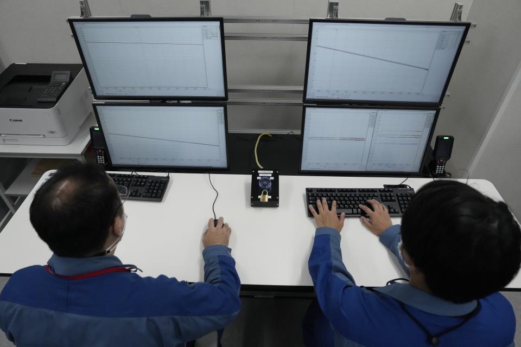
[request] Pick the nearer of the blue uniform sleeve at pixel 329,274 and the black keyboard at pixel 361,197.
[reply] blue uniform sleeve
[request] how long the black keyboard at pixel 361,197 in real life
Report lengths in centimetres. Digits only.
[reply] 40
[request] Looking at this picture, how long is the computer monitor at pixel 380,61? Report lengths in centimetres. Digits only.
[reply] 57
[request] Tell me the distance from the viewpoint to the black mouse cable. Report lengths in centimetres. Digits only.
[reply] 172
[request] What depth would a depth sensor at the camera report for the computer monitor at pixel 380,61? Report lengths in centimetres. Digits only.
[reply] 159
